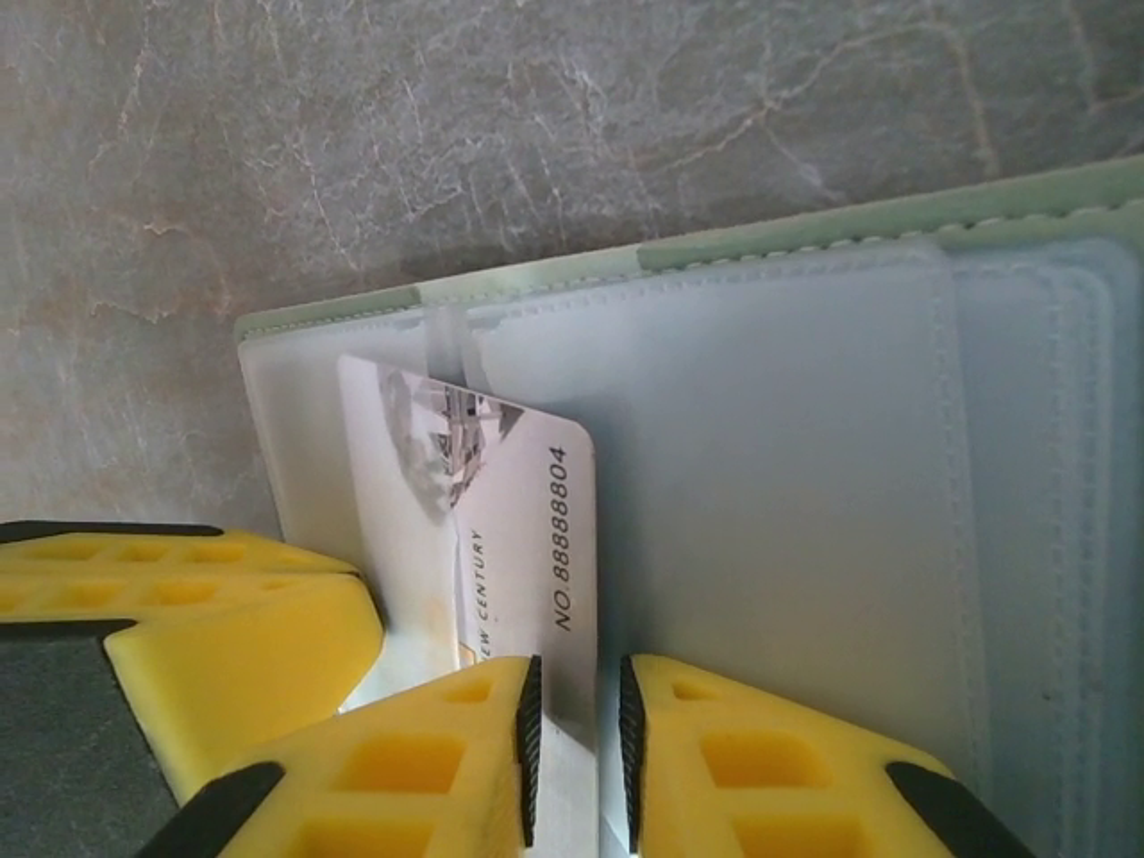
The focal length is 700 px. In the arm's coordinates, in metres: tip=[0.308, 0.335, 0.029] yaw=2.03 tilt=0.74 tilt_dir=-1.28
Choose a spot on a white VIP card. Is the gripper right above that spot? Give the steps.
White VIP card: at (474, 483)
Spot straight below the gripper: (582, 686)
Offset right in the image ≈ -0.020 m
Offset up in the image ≈ 0.023 m
Image right, in the arm's axes = (cos(yaw), sin(yaw)) = (cos(2.03), sin(2.03)) = (-0.443, 0.896)
Image up, in the arm's axes = (-sin(yaw), cos(yaw)) = (-0.896, -0.443)
Move = offset right * image right + offset up * image up = -0.020 * (-0.443, 0.896) + 0.023 * (-0.896, -0.443) = (-0.012, -0.028) m
Target = tip + move = (0.308, 0.335) + (-0.012, -0.028) = (0.296, 0.307) m
Distance to move = sqrt((-0.012)^2 + (-0.028)^2) = 0.030 m
Lined up (within 0.02 m)? 0.030 >= 0.02, so no
